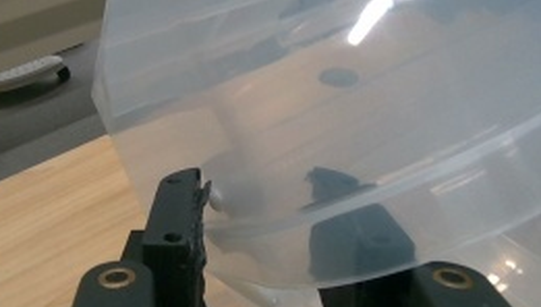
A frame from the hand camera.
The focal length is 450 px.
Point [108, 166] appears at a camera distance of 44.3 centimeters.
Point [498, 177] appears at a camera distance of 8.0 centimeters.
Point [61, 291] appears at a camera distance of 32.6 centimeters.
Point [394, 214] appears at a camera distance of 8.0 centimeters.
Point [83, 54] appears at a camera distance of 204.2 centimeters.
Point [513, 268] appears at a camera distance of 34.3 centimeters.
